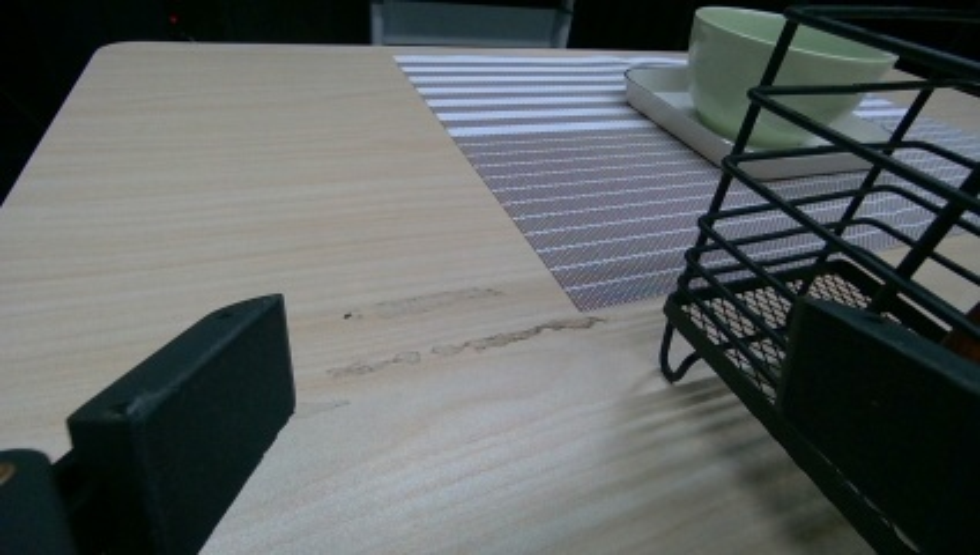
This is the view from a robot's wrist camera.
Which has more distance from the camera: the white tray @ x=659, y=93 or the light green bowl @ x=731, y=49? The white tray.
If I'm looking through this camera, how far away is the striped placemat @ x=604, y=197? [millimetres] I'd say 261 millimetres.
